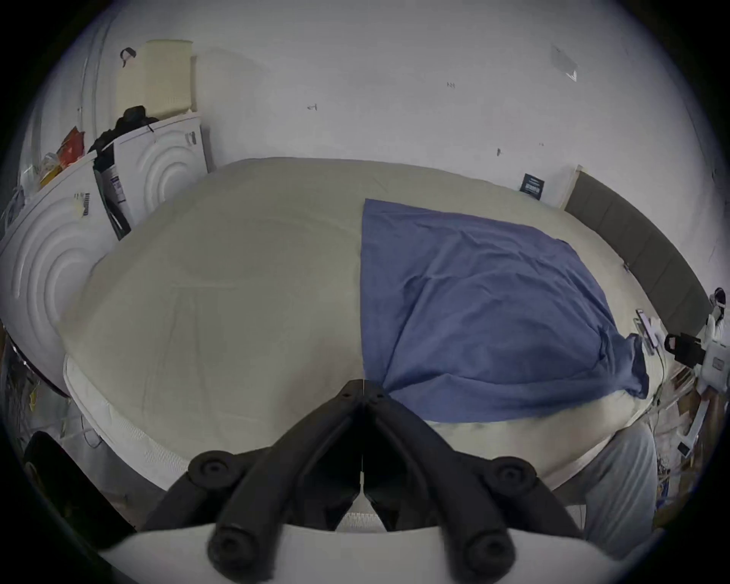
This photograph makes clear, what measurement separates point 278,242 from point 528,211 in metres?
0.902

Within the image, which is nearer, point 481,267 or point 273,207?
point 481,267

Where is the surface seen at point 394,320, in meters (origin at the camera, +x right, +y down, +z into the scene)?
(0.035, 0.033, 0.252)

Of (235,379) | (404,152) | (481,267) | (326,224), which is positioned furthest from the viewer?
(404,152)

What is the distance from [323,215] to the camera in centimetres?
42.8

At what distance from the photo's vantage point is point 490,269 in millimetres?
333

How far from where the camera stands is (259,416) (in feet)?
0.546

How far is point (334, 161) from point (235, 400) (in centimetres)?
96.0

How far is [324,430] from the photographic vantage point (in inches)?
2.65

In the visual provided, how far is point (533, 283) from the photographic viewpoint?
32.4cm

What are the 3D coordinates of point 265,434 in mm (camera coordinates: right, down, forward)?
(-91, 129, 156)

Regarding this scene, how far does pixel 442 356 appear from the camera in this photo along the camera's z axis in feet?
0.719

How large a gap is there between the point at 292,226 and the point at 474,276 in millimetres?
338

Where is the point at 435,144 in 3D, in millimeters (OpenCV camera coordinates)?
(347, -742, 875)

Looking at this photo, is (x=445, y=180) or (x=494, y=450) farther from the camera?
(x=445, y=180)

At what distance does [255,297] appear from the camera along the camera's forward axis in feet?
0.869

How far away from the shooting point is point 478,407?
180 millimetres

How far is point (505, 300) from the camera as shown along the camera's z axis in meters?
0.285

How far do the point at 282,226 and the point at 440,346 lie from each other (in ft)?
1.151

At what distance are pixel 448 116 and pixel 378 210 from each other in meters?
0.824

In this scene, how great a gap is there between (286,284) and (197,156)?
1095 millimetres

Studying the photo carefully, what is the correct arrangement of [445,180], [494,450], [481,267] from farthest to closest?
[445,180], [481,267], [494,450]

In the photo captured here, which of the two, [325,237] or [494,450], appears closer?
[494,450]
